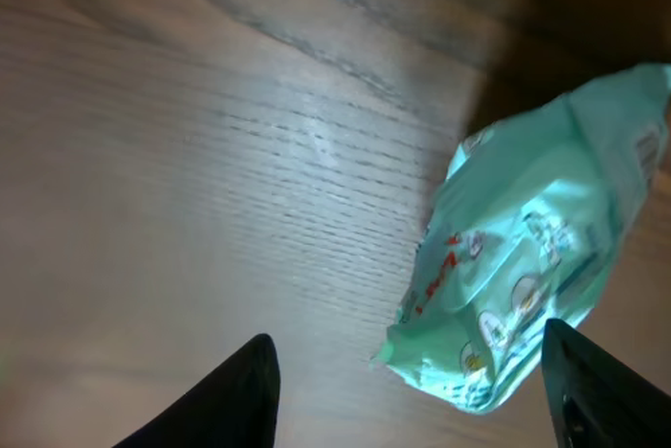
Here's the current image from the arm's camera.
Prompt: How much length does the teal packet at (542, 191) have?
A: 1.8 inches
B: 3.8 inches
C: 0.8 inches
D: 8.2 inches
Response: B

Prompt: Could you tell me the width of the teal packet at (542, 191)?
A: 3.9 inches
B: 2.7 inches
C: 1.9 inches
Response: C

